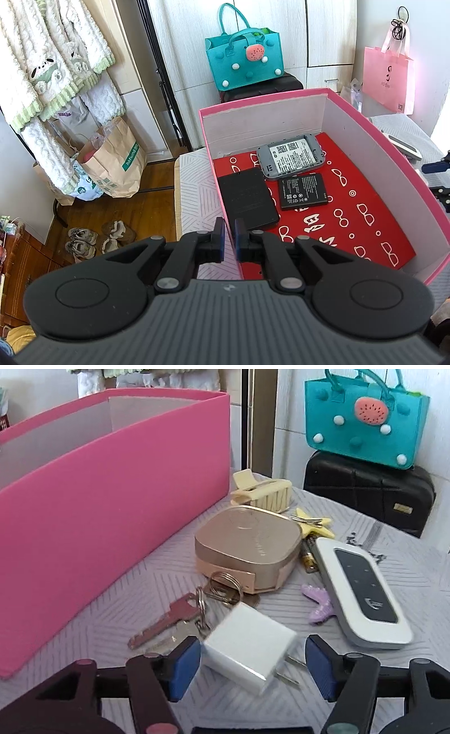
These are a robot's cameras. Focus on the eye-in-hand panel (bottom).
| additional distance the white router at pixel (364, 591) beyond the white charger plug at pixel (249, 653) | 44mm |
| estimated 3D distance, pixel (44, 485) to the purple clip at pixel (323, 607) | 196mm |
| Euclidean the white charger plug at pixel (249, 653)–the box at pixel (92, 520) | 132mm |
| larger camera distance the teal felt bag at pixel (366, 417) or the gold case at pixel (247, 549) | the teal felt bag |
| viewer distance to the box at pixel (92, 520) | 190mm |
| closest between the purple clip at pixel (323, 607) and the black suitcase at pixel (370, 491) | the purple clip |
